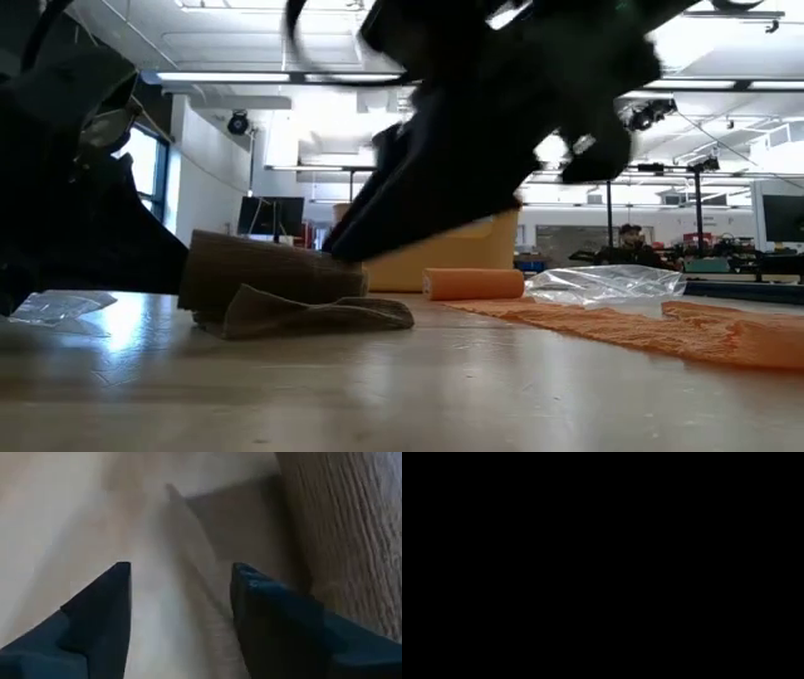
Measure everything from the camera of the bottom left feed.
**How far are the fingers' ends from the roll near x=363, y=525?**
0.064 m.

